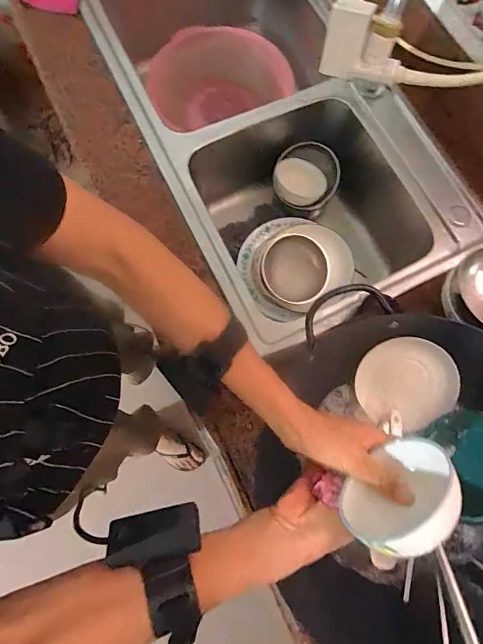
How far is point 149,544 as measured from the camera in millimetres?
312

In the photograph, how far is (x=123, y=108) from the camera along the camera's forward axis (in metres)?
0.631

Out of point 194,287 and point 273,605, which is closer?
point 194,287

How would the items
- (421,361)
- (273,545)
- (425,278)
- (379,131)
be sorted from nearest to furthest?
(273,545) → (421,361) → (425,278) → (379,131)

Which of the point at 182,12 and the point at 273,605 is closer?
the point at 182,12

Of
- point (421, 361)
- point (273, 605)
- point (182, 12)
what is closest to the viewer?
point (421, 361)

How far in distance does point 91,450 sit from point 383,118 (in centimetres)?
64.8

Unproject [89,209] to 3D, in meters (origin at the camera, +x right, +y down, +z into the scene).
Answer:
(-0.119, -0.090, 0.310)

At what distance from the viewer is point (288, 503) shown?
14.53 inches

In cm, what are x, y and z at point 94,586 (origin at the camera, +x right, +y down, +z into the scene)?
(-11.1, 20.1, 31.6)

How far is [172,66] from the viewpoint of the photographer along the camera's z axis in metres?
0.847

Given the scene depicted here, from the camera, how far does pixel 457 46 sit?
22.15 inches

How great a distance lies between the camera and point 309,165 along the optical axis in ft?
2.370

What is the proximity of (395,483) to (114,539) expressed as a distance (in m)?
0.244

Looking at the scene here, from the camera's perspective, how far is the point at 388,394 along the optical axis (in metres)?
0.509

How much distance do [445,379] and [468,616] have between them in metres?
0.238

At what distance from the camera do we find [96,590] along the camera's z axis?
31.4 centimetres

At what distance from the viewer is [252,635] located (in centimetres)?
161.5

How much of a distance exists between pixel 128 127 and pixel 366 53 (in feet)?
1.265

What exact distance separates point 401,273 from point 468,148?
241mm

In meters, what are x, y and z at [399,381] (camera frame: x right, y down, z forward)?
(0.206, 0.076, 0.504)

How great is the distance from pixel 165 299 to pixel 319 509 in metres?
0.232

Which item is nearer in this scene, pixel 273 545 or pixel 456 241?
pixel 273 545
